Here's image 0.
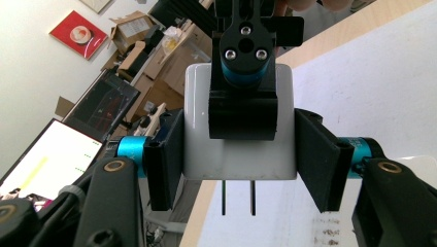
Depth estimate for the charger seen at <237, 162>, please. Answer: 3.5 inches
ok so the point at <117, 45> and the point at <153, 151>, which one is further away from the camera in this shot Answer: the point at <117, 45>
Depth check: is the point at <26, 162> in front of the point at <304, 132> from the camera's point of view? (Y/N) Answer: N
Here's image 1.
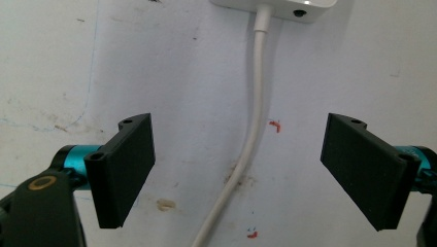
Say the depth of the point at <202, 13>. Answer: 6.6 inches
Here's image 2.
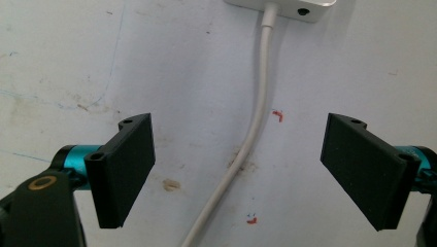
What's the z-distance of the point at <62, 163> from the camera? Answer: 3.0 inches
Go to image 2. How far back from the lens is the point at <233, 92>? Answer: 7.5 inches
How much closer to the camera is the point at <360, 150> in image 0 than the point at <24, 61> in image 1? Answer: 3.8 inches
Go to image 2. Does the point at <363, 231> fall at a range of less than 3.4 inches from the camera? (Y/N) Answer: N
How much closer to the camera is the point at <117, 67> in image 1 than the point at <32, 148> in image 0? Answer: 67.4 inches
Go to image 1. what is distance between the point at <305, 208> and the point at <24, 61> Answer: 10.0 inches
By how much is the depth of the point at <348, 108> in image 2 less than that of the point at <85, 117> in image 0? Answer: 87.7 inches
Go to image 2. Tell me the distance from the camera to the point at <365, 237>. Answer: 7.6 inches
